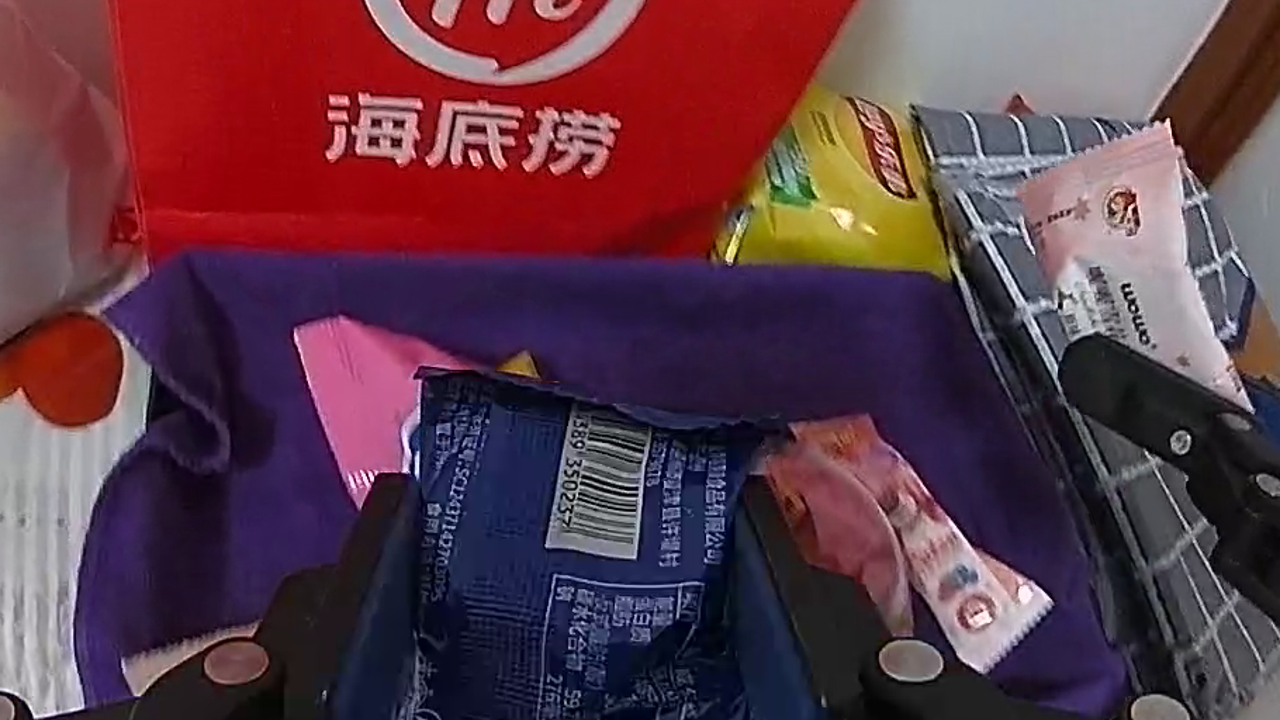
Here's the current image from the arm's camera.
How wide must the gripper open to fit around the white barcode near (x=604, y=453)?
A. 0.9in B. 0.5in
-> B
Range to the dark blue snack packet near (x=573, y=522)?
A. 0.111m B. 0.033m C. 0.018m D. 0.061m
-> A
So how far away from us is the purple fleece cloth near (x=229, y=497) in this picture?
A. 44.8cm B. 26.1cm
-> B
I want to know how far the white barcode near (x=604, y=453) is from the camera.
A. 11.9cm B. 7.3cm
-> A
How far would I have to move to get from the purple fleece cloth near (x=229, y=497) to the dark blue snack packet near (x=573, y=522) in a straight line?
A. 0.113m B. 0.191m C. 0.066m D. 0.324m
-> B
